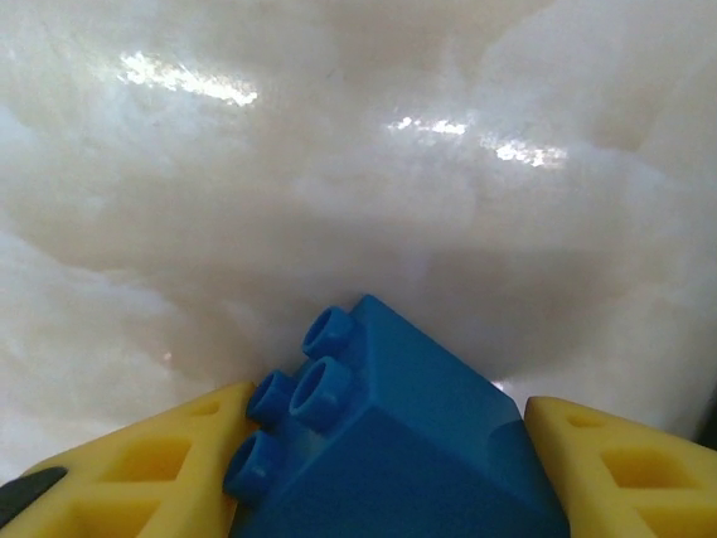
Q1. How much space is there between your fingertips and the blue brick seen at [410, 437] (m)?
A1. 0.031 metres.

